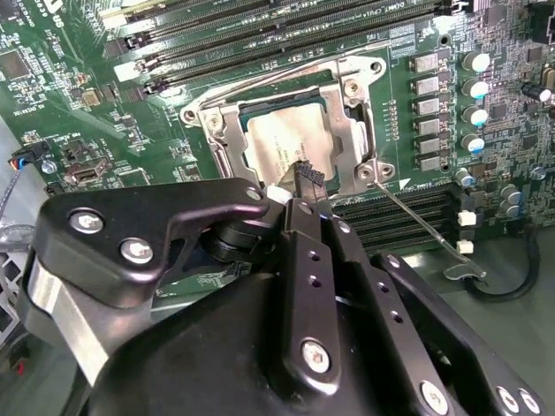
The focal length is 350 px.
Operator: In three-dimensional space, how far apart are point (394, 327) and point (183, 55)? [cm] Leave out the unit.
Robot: 14.3
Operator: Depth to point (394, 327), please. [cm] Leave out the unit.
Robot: 8.3
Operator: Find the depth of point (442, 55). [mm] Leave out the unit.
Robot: 159
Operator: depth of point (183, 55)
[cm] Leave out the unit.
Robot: 15.8
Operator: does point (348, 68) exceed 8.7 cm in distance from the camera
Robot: Yes
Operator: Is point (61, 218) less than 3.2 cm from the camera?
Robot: No
